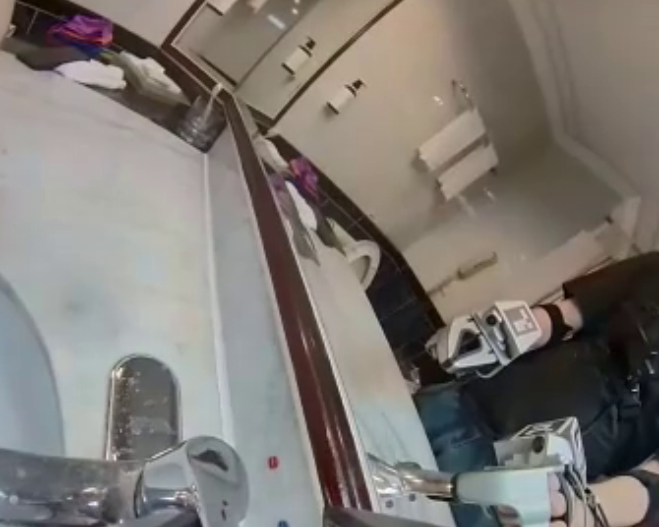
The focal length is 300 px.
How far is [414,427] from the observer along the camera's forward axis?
0.632 m

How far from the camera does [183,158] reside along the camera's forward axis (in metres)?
0.625

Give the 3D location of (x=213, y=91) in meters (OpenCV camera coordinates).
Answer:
(-0.230, -0.387, 0.607)

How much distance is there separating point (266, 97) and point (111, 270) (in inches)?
47.57

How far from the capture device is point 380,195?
5.583 ft

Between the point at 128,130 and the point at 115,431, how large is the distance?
0.593 metres

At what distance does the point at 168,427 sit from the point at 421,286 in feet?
5.860

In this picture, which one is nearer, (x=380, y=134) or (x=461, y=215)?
(x=380, y=134)

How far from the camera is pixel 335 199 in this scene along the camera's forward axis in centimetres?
162.6

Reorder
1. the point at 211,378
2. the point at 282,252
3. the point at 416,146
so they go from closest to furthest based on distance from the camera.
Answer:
the point at 211,378
the point at 282,252
the point at 416,146

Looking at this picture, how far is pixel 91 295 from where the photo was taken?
0.750ft

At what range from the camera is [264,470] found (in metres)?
0.198

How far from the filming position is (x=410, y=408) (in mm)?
690

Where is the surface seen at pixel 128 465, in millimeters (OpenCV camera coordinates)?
(-108, 106, 112)

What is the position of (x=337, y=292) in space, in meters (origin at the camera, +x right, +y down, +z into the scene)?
(0.022, 0.076, 0.816)

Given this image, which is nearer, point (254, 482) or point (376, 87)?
point (254, 482)

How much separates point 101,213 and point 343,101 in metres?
1.209

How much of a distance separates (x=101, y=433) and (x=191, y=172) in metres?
0.567

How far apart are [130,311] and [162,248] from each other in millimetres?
127

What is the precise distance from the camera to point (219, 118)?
0.732 m

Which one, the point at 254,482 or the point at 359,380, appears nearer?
the point at 254,482

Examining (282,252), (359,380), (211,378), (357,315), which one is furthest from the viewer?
(357,315)

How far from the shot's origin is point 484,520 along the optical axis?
479 mm
